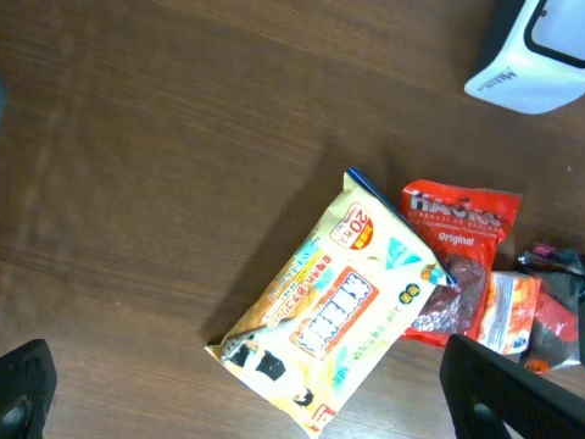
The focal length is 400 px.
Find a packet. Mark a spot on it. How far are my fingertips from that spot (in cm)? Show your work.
Where the fingertips would meet: pixel (246, 360), depth: about 9.5 cm
Packet: pixel (307, 342), depth: about 34.6 cm
Ahead = object depth - fingertip depth = 34.6 - 9.5 = 25.1 cm
Right of the fingertips: about 5.1 cm
Down from the fingertips: about 7.3 cm
Total distance = sqrt(ahead^2 + right^2 + down^2) = sqrt(25.1^2 + 5.1^2 + 7.3^2) = 26.6 cm
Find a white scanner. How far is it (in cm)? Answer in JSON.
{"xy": [555, 37], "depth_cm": 32.4}
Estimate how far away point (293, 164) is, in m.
0.38
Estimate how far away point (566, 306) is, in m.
0.37
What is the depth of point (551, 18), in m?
0.32
